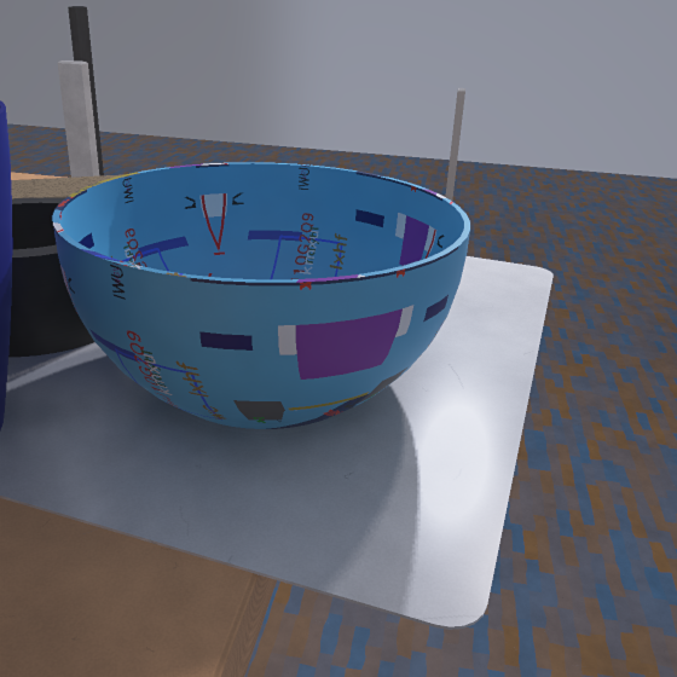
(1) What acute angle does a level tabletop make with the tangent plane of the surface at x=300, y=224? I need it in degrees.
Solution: 77
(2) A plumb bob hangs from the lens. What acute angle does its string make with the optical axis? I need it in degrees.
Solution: 64
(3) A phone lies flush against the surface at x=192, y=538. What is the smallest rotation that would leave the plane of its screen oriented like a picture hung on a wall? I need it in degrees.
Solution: 90
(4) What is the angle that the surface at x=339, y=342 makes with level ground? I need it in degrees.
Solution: 80
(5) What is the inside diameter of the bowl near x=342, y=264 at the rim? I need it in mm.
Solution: 159
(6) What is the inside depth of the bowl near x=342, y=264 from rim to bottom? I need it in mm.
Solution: 73
